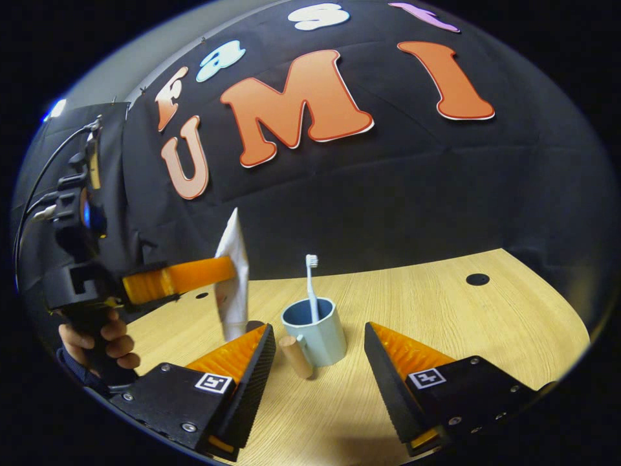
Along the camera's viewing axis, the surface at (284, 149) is 527 mm out.
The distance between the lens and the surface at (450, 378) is 54 mm.
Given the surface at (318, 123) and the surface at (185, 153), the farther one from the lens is the surface at (185, 153).
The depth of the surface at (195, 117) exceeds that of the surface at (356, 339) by 284 mm.
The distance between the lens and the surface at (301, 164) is 528 mm.
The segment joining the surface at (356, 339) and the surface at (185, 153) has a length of 840 mm.
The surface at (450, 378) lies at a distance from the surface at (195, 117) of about 902 mm.
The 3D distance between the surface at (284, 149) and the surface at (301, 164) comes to 66 mm.
